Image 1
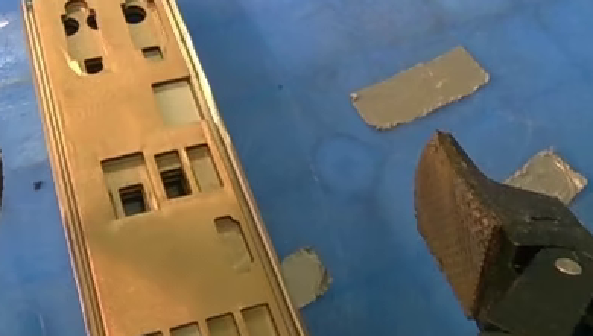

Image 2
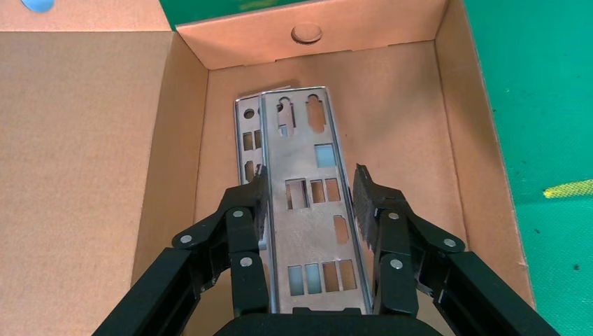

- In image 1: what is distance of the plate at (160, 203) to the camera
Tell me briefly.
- Around 15.8 centimeters.
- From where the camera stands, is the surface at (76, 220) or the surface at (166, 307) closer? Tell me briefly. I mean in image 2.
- Looks like the surface at (166, 307).
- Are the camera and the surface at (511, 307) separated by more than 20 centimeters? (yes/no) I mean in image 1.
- No
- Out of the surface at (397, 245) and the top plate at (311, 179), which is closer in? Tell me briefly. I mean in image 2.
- The closer one is the surface at (397, 245).
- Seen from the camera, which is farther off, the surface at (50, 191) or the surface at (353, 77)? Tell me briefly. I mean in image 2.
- The surface at (353, 77) is deeper.
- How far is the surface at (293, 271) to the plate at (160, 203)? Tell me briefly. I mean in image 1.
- The distance is about 4.1 centimeters.
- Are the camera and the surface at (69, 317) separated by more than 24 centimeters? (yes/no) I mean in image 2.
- No
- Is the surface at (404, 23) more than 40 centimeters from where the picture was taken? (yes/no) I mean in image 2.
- No
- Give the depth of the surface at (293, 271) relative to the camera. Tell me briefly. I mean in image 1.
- Approximately 17.8 centimeters.
